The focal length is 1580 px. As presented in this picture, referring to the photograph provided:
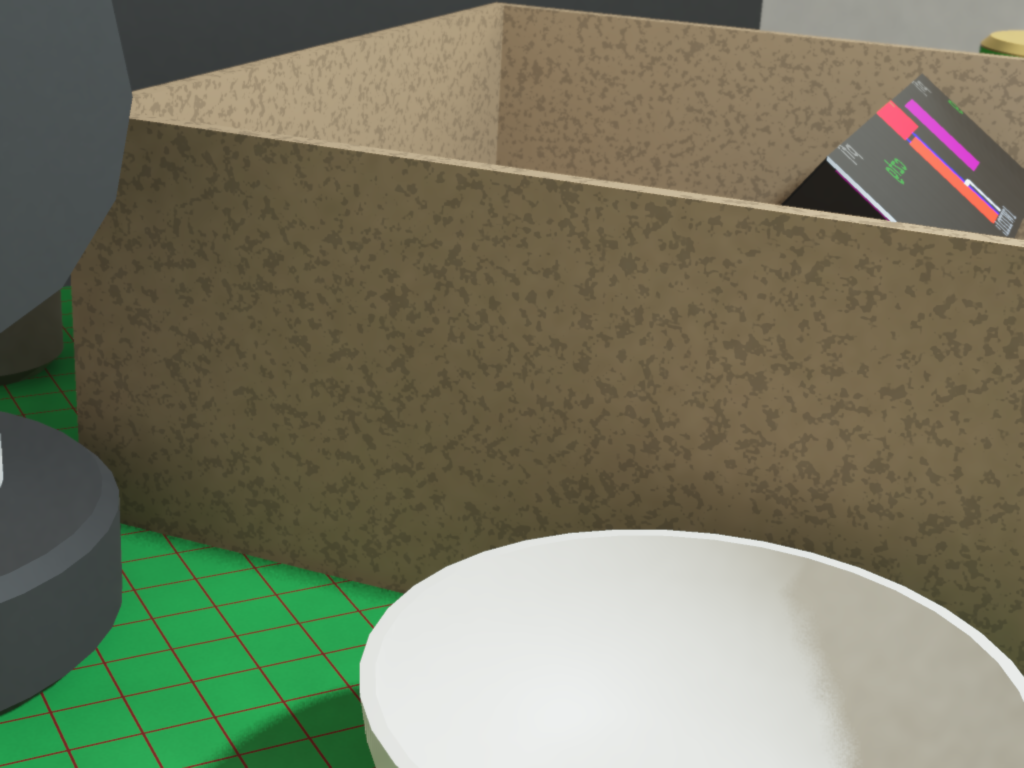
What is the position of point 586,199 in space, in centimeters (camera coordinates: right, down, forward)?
(1.8, -4.4, 37.6)

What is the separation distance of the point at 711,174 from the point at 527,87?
8.9 centimetres

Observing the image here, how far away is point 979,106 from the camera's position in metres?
0.618

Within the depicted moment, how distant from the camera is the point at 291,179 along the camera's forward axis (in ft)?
1.330

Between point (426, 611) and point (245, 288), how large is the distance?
123mm

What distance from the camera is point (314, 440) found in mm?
428

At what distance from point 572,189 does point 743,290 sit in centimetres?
4.7

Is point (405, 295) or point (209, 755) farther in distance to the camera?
point (405, 295)

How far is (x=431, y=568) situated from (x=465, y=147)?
0.286 m

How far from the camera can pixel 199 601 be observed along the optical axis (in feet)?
1.384

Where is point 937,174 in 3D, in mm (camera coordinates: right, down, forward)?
(136, -67, 508)

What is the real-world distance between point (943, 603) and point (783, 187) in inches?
12.40

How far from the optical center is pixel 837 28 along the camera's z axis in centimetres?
292.9

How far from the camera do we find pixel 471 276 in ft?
1.293

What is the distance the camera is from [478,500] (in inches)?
16.28

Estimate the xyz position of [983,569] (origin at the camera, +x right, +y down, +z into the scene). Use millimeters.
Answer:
(109, 43, 367)

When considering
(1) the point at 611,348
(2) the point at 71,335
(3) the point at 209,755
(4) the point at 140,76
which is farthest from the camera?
(4) the point at 140,76

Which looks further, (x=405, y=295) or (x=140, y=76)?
(x=140, y=76)

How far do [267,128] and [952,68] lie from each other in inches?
10.80

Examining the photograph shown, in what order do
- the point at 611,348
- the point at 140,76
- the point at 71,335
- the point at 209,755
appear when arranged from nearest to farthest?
the point at 209,755 → the point at 611,348 → the point at 71,335 → the point at 140,76

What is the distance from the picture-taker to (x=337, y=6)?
3.022 ft

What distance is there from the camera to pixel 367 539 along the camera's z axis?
0.431 m
